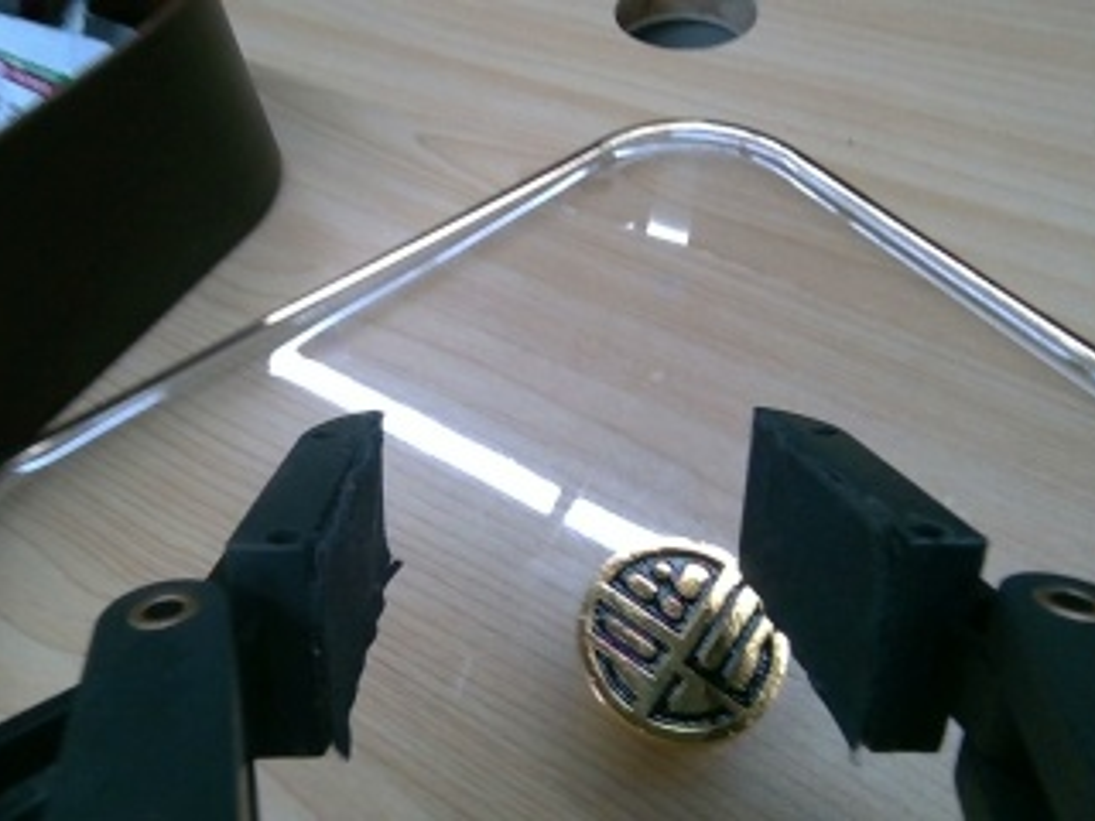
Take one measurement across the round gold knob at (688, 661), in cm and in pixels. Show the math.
True span ≈ 3.3 cm
Opposite edges: (618, 554), (734, 732)
Span in the image = sqrt((734 - 618)^2 + (732 - 554)^2) = 212 px
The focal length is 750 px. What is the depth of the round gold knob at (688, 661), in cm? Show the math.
Depth = focal length * true span / span in the image = 750 * 3.3 / 212 = 11.7 cm
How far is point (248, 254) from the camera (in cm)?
21.7
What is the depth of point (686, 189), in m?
0.216
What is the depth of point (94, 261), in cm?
18.0
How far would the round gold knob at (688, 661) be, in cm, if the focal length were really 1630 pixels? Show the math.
Depth = focal length * true span / span in the image = 1630 * 3.3 / 212 = 25.4 cm
